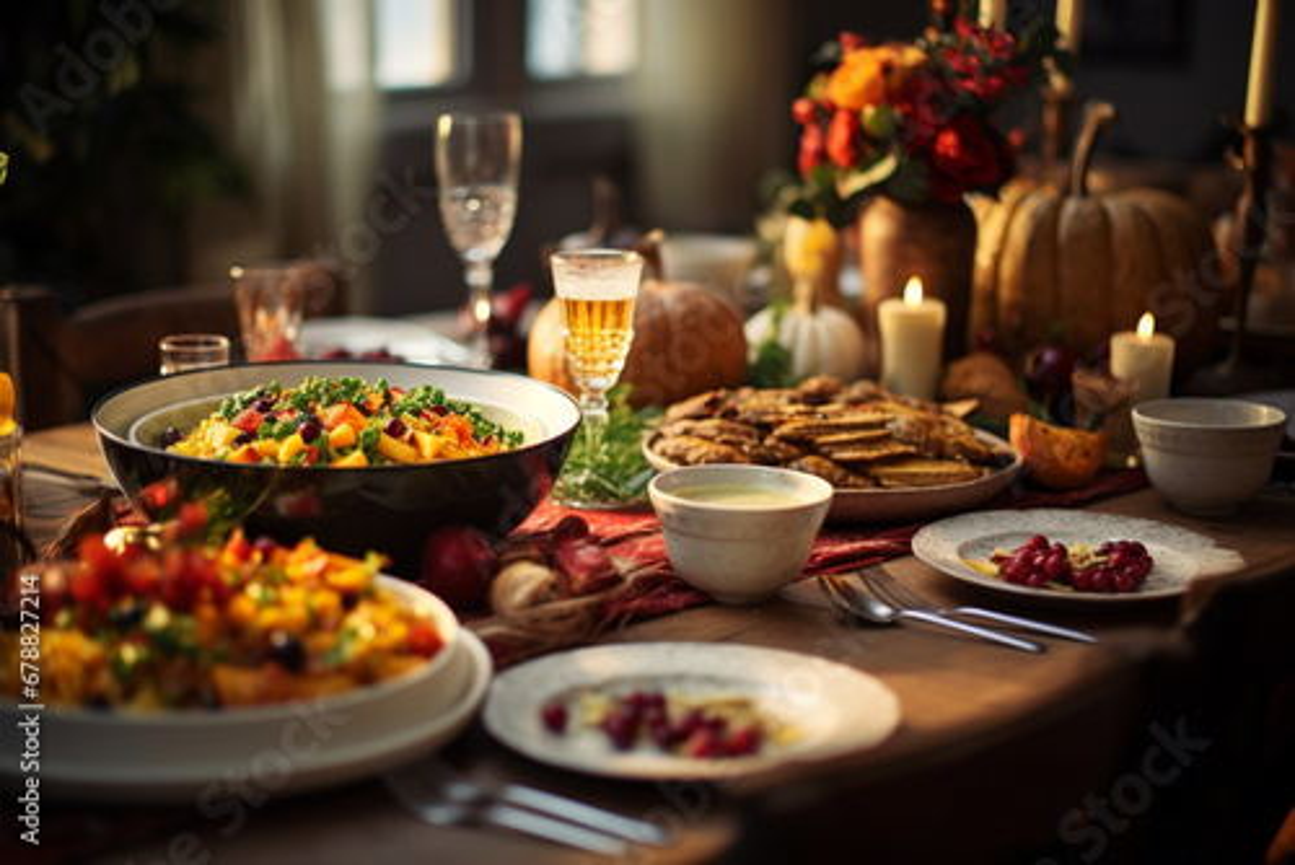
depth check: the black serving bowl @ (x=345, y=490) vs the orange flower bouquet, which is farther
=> The orange flower bouquet.
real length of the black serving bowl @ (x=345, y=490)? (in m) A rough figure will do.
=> Roughly 0.3 metres.
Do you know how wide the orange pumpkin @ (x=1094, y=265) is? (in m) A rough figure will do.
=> Roughly 0.2 metres.
